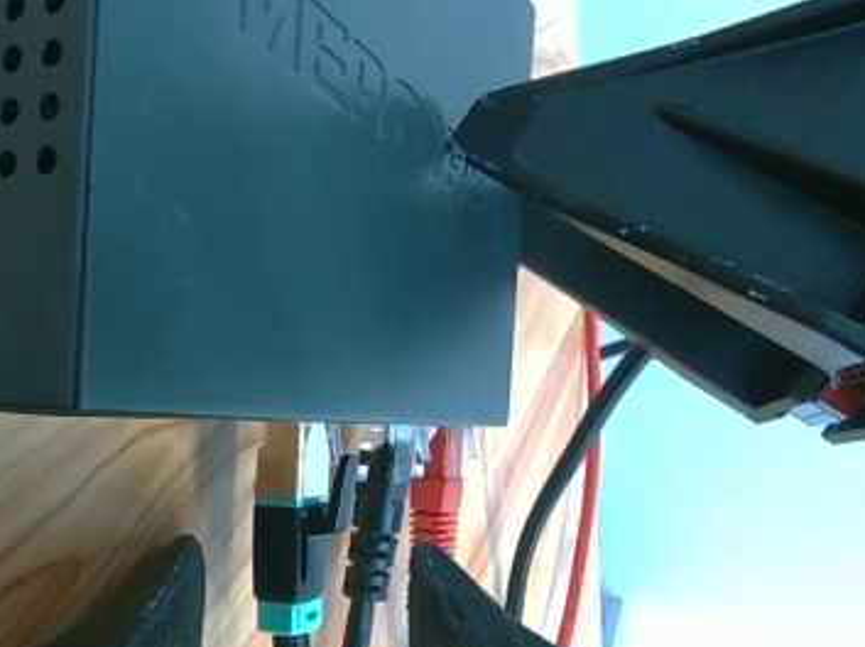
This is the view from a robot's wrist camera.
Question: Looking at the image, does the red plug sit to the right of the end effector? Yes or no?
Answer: yes

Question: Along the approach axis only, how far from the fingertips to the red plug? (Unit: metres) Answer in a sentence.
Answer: The red plug lies ahead of the gripper tips, along the gripper axis, by 0.055 m.

